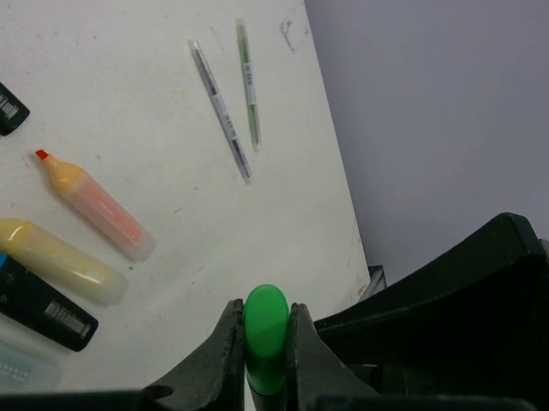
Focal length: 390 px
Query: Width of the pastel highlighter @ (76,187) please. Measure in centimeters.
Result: 2.3 centimeters
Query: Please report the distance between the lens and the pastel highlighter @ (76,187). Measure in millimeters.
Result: 259 millimeters
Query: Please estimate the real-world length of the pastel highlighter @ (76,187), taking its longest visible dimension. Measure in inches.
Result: 4.0 inches
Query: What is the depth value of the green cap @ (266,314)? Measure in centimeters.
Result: 12.4 centimeters
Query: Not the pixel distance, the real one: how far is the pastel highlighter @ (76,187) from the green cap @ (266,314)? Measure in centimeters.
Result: 20.2 centimeters
